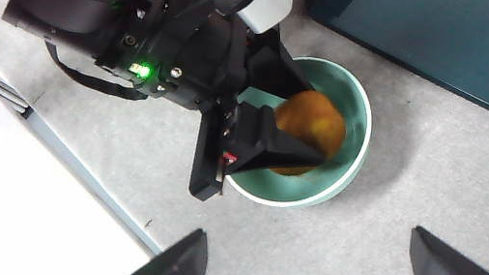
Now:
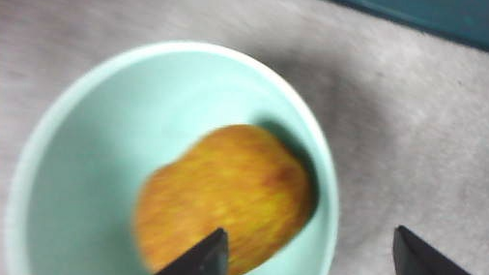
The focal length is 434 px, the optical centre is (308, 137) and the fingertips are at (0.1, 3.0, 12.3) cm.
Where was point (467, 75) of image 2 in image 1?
[455, 109]
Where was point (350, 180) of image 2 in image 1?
[380, 152]
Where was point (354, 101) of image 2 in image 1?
[391, 112]
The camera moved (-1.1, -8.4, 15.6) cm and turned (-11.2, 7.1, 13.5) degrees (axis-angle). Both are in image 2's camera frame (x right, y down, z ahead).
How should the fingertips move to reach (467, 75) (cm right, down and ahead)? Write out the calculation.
Same point in image 1: (455, 109)
Lens distortion: small
Corrected for the turn = (455, 109) rotated by (11.2, -7.1, -13.5) degrees = (381, -3)
Parallax in x = 381 - 467 = -86 px
Pixels from centre = 381 - 308 = 73 px
Depth = (focal length × move right - pixels from centre × move ahead) / parallax = (434 × (-1.1) - 73 × 15.6) / (-86) = (-477.4 - 1138.8) / (-86) = -1616.2 / (-86) = 18.8 cm
Right of the camera = (x - centre x) × depth / focal length = (467 - 308) × 18.8 / 434 = 6.9 cm
Down from the camera = (y - centre y) × depth / focal length = (75 - 137) × 18.8 / 434 = -2.7 cm
From the fingertips = (right, down, depth) - fingertips = (6.9, -2.7, 18.8) - (0.1, 3.0, 12.3) = (6.8, -5.7, 6.5) cm
Between the fingers? no
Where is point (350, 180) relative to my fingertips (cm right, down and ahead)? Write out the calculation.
Same point in image 1: (380, 152)
Lens distortion: small
Corrected for the turn = (380, 152) rotated by (11.2, -7.1, -13.5) degrees = (318, 57)
Parallax in y = 57 - 180 = -123 px
Pixels from centre = 57 - 137 = -80 px
Depth = (focal length × move down - pixels from centre × move ahead) / parallax = (434 × (-8.4) - (-80) × 15.6) / (-123) = (-3645.6 - (-1248)) / (-123) = -2397.6 / (-123) = 19.5 cm
Right of the camera = (x - centre x) × depth / focal length = (350 - 308) × 19.5 / 434 = 1.9 cm
Down from the camera = (y - centre y) × depth / focal length = (180 - 137) × 19.5 / 434 = 1.9 cm
From the fingertips = (right, down, depth) - fingertips = (1.9, 1.9, 19.5) - (0.1, 3.0, 12.3) = (1.8, -1.1, 7.2) cm
Between the fingers? no
